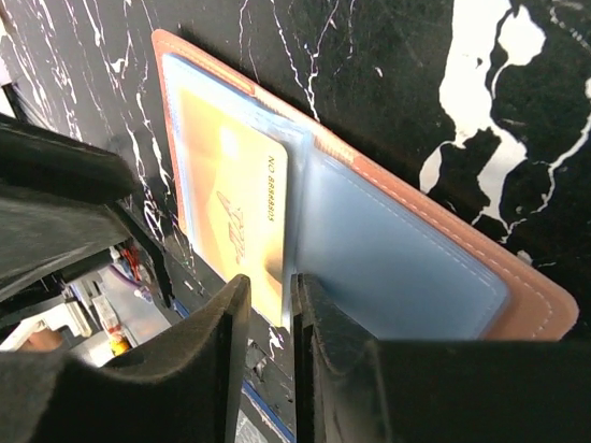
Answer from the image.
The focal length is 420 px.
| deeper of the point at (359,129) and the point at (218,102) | the point at (218,102) |
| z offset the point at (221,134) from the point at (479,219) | 5.2 cm |
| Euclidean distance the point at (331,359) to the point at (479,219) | 4.6 cm |
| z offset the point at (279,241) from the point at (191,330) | 5.2 cm |
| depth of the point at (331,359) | 6.9 cm |
